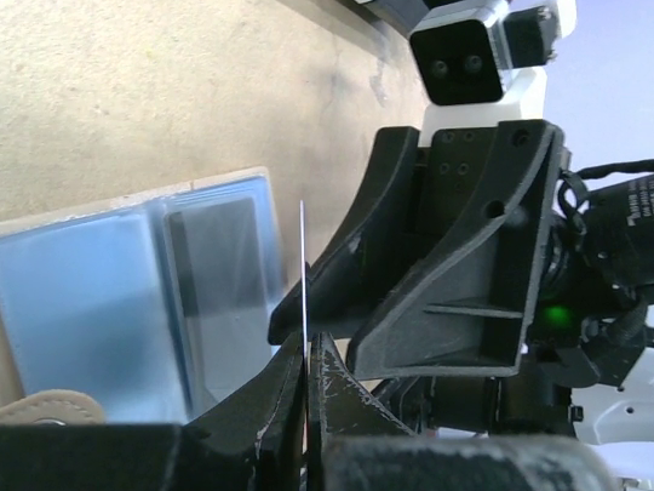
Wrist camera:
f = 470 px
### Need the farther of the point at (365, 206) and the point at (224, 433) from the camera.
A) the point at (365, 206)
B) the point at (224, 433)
A) the point at (365, 206)

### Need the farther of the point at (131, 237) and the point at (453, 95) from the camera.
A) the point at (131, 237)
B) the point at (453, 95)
B) the point at (453, 95)

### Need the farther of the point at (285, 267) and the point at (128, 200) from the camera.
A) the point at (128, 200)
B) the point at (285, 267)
B) the point at (285, 267)

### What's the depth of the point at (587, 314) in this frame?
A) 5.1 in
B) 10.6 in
B) 10.6 in

